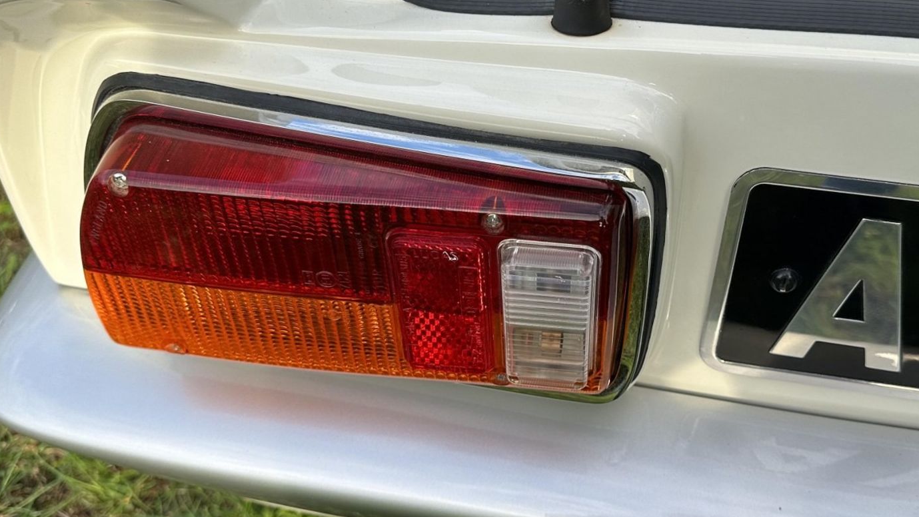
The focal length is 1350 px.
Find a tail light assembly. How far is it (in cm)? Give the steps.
Position in the image: (364, 246)
Edges: (84, 208), (645, 289)
Apparent size = √((645 − 84)² + (289 − 208)²) = 567 px
True size ≈ 24.9 cm
Depth = focal length × true size ÷ apparent size = 1350 × 24.9 ÷ 567 = 59.3 cm
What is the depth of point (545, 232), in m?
0.58
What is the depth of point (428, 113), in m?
0.58
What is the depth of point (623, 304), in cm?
60.3
